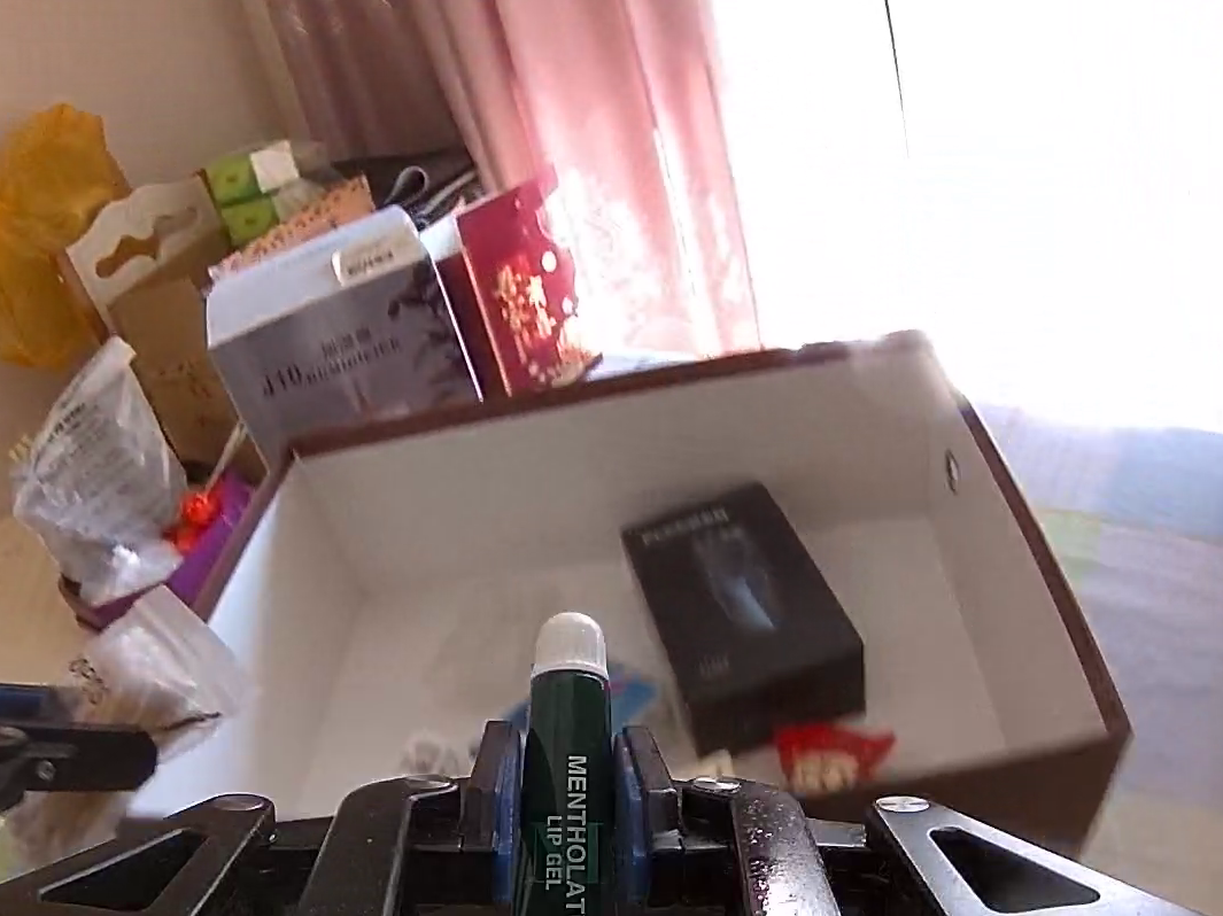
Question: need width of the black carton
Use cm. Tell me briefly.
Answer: 7.9 centimeters or so.

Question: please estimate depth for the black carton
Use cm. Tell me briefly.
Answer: About 36.6 centimeters.

